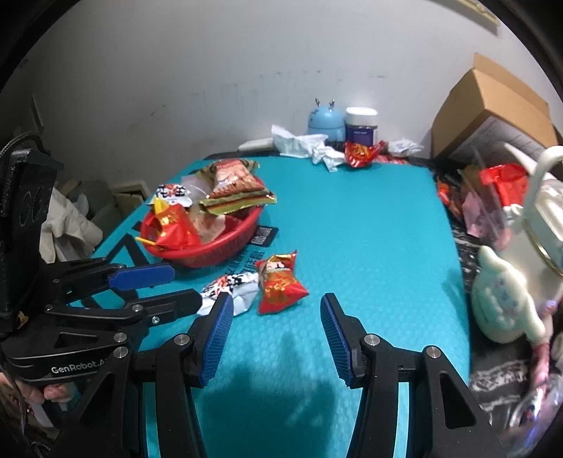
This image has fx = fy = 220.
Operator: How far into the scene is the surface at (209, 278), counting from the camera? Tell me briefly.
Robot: It's roughly 251 mm from the lens.
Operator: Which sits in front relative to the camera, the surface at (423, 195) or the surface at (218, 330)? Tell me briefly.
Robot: The surface at (218, 330) is closest.
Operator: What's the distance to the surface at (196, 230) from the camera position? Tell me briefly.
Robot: 237 mm or so.
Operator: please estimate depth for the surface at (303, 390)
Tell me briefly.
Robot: I'd estimate 147 mm.
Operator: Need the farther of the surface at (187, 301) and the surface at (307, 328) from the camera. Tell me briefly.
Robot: The surface at (307, 328) is the more distant one.
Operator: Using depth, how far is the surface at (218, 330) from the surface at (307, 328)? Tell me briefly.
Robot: Estimated: 120 mm.
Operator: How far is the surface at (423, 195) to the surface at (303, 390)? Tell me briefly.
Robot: Around 320 mm, point to point.
